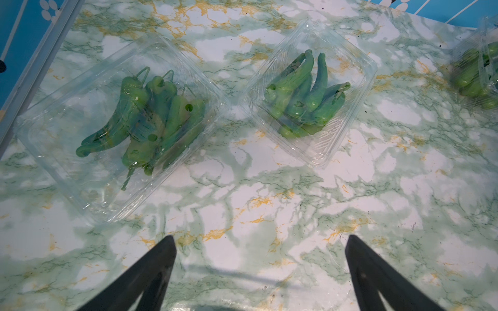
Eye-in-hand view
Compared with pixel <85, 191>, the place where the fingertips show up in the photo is lower.
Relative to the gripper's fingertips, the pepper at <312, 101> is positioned 73mm right, 33mm up and 169mm forward.
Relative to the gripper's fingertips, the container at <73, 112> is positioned 245mm left, 21mm up and 164mm forward.
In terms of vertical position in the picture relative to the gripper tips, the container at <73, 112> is further up.
